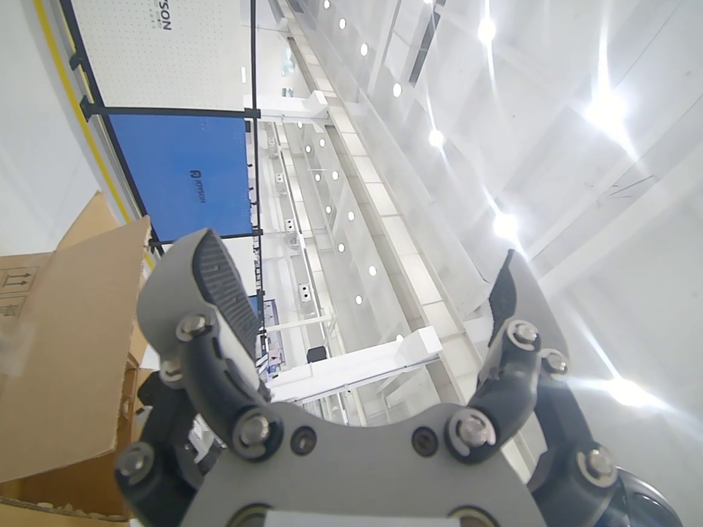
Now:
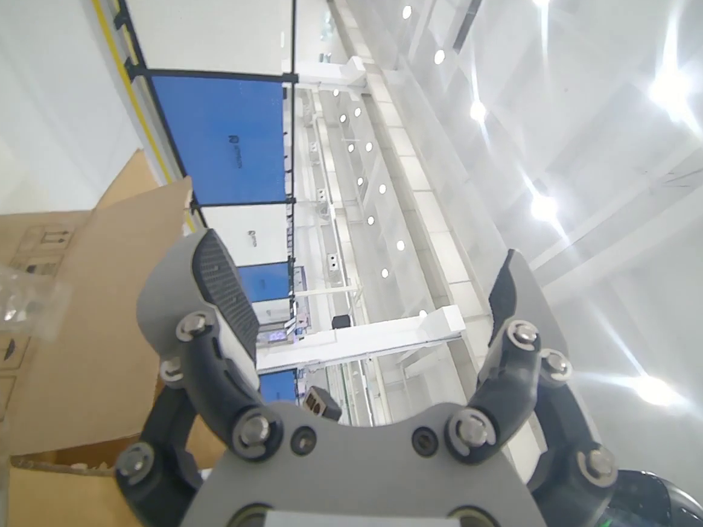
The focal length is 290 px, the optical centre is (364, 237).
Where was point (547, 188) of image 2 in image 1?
[505, 206]
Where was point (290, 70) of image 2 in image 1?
[252, 105]
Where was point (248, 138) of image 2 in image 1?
[212, 172]
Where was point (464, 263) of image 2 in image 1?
[435, 283]
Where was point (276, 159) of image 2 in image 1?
[241, 191]
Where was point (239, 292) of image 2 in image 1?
on the gripper
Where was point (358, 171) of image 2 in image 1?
[325, 200]
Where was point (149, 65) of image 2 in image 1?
[106, 103]
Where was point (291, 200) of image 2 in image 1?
[258, 232]
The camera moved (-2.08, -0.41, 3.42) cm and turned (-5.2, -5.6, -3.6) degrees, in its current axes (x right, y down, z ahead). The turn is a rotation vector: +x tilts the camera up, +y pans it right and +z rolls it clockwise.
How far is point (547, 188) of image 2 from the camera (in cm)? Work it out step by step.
Same point in image 1: (505, 206)
Lens distortion: small
With the camera's turn undone = (505, 206) rotated by (5.2, 5.6, 3.6) degrees = (547, 187)
Disparity in y = 187 - 188 = -1 px, too small to triangulate
Depth by eye ≈ 452.8 cm
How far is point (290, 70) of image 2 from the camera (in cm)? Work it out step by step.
Same point in image 1: (252, 105)
Lens distortion: small
With the camera's turn undone = (252, 105) rotated by (5.2, 5.6, 3.6) degrees = (288, 70)
Disparity in x = 288 - 290 = -2 px, too small to triangulate
Depth by eye ≈ 216.4 cm
